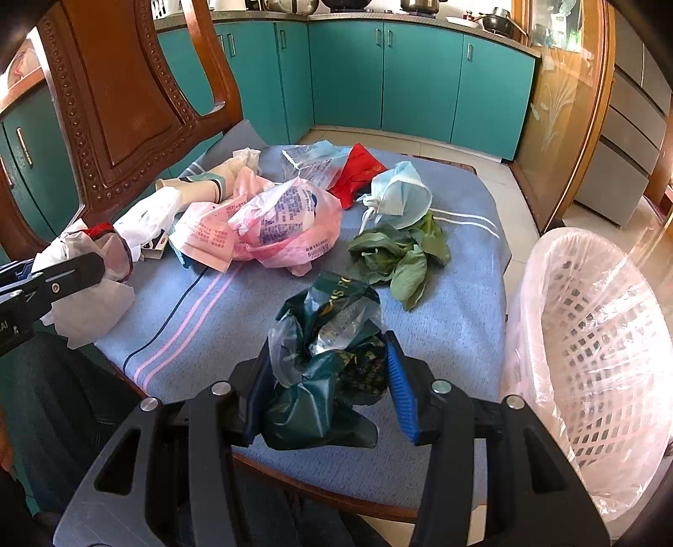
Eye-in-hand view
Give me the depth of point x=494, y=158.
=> The photo places point x=494, y=158 at a depth of 49.1 inches.
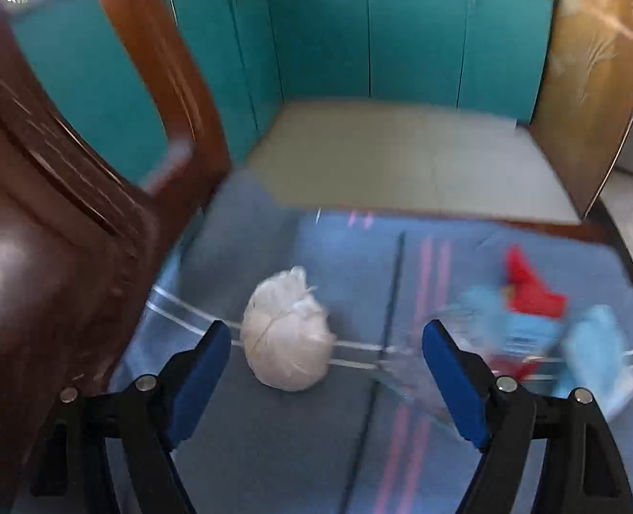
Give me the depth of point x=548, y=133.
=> The photo places point x=548, y=133 at a depth of 37.6 inches.
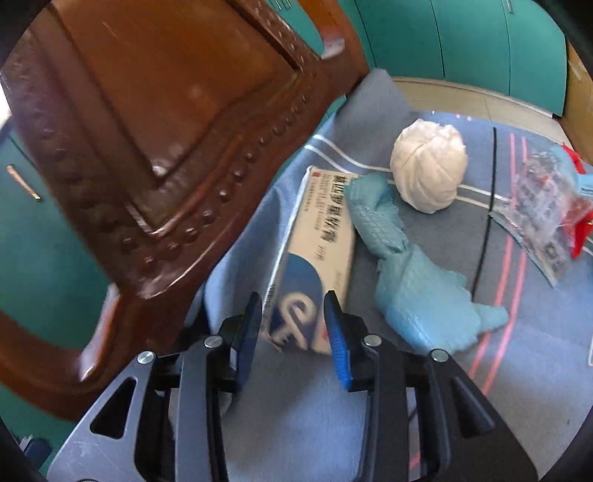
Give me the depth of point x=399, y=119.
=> The photo places point x=399, y=119 at a depth of 7.8 inches.
